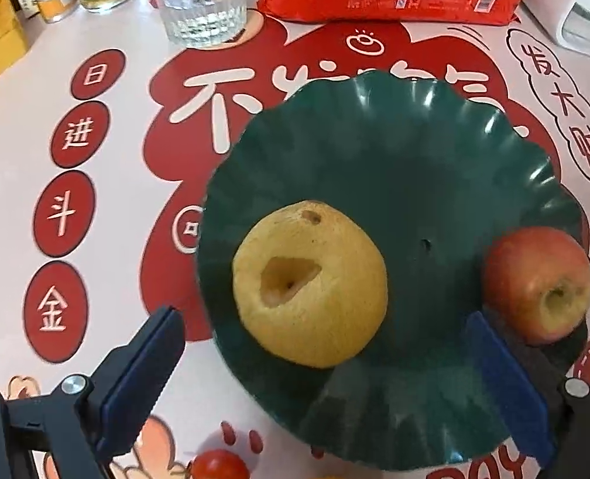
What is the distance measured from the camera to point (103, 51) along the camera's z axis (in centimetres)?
27.0

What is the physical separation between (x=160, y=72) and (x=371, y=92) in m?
0.171

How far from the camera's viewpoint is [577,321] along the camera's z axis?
0.141 metres

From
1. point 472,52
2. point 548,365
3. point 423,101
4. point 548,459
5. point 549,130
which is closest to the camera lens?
point 548,459

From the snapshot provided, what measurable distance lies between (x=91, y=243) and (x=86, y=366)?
0.077 metres

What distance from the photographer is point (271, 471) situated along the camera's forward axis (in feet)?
0.530

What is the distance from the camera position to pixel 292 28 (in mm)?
282

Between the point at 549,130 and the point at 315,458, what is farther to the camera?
the point at 549,130

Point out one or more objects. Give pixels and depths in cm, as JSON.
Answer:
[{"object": "yellow pear", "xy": [309, 281], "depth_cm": 13.8}, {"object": "red apple", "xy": [537, 281], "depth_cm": 14.3}, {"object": "cherry tomato", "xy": [219, 472], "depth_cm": 14.2}, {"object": "dark green scalloped plate", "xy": [417, 166], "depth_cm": 21.9}]

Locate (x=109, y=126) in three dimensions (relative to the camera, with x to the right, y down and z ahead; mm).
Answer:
(-142, -82, 237)

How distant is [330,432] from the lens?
151 millimetres

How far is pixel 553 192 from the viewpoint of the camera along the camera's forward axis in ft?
0.654

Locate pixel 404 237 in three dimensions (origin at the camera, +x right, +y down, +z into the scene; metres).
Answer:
(0.064, -0.001, 0.203)

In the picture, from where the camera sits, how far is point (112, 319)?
0.188 m

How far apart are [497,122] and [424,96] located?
0.188 ft

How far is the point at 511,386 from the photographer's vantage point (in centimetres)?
7.6

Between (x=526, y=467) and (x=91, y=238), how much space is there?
311mm

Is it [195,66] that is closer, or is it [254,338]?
[254,338]
